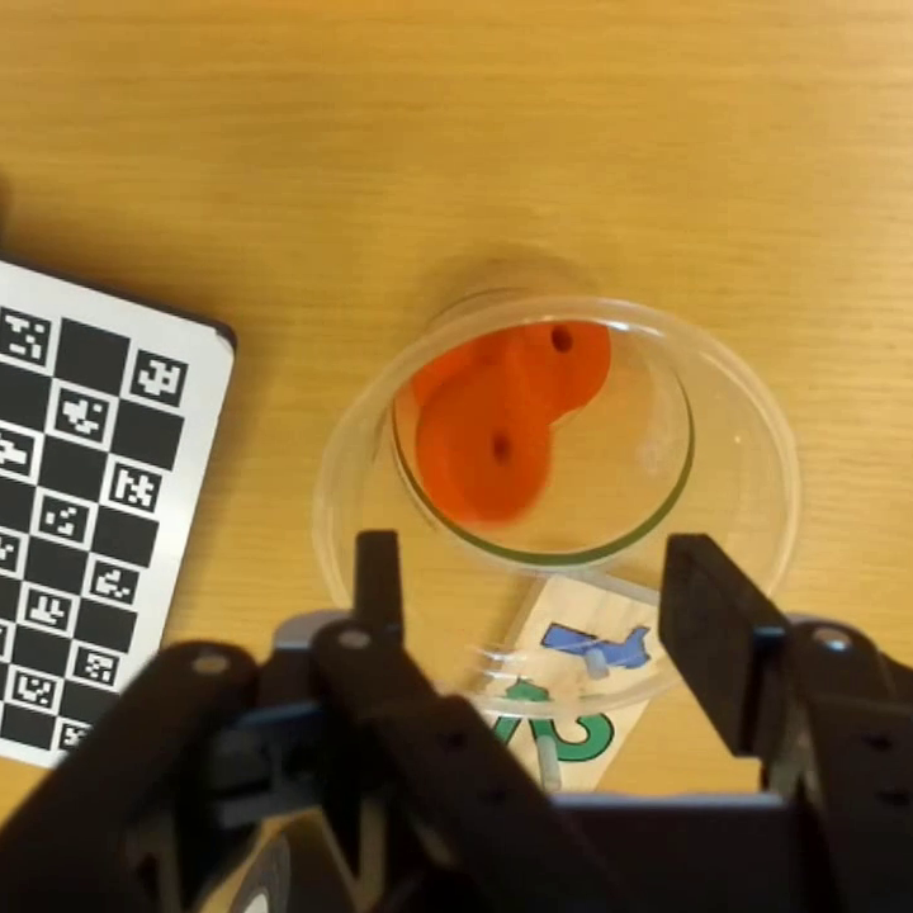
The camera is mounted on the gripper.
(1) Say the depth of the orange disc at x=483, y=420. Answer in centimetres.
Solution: It's about 24.9 centimetres away.
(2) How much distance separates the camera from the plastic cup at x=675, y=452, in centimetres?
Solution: I'd estimate 29.4 centimetres.
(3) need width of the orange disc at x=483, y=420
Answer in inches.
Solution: 1.5 inches or so.
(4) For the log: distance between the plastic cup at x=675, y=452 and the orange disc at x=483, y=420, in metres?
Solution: That's roughly 0.081 metres.
